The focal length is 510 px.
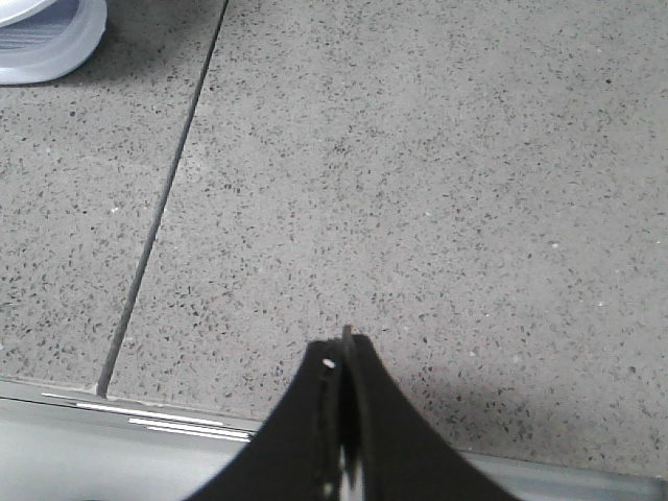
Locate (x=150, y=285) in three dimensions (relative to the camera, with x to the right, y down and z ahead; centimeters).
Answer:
(-8.6, 2.3, 24.7)

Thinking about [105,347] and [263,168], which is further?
[263,168]

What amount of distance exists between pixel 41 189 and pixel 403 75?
0.21m

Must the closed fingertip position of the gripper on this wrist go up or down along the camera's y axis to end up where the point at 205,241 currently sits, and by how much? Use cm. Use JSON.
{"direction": "up", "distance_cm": 3.0}

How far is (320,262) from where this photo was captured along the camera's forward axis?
0.837ft

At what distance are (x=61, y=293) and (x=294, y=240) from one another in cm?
11.3

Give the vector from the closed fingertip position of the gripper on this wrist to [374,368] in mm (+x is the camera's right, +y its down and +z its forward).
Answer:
(5, -8, -20)

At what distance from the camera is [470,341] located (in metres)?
0.24

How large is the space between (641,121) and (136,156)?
286 millimetres

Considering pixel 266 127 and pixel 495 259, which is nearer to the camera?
pixel 495 259

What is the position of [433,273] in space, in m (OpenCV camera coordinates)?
(0.051, 0.018, 0.254)

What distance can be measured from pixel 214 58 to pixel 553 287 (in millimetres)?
229

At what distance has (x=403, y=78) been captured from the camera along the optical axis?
1.009ft

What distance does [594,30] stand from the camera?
33.0 centimetres

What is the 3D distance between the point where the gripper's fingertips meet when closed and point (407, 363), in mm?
125

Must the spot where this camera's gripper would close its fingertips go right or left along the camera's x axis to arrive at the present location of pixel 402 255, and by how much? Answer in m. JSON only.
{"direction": "right", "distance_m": 0.033}

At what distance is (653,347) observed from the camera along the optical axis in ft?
0.79

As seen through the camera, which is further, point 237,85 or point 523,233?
point 237,85

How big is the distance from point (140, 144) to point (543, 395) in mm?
238

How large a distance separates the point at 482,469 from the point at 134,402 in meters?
0.16

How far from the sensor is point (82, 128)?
0.28 meters

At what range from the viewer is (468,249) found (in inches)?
10.26

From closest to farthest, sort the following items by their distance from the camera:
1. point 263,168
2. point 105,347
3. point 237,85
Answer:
point 105,347 < point 263,168 < point 237,85

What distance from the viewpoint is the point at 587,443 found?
22.3cm

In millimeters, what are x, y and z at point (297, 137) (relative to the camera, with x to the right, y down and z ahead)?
(-18, -56, 287)

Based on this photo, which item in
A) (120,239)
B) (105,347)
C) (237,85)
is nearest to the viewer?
(105,347)

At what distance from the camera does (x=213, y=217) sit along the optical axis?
264mm
